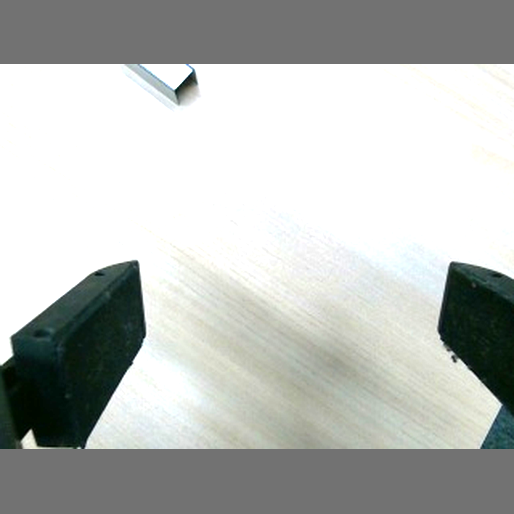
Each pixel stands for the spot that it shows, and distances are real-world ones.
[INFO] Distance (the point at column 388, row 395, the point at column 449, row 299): 0.056 metres
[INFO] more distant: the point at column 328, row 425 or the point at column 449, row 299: the point at column 328, row 425
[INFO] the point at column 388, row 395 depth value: 0.128 metres
